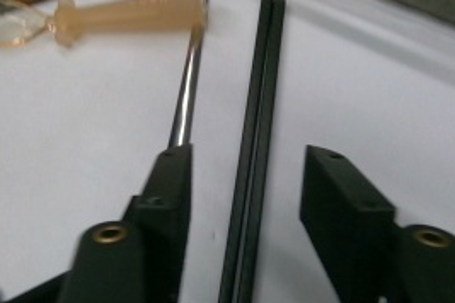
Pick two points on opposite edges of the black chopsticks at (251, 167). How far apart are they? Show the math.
Real size: about 1.1 cm
Endpoints: (238, 166), (267, 170)
Apparent size = sqrt((267 - 238)^2 + (170 - 166)^2) = 29 px
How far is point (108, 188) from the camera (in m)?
0.152
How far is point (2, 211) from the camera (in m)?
0.153
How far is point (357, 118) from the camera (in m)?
0.155
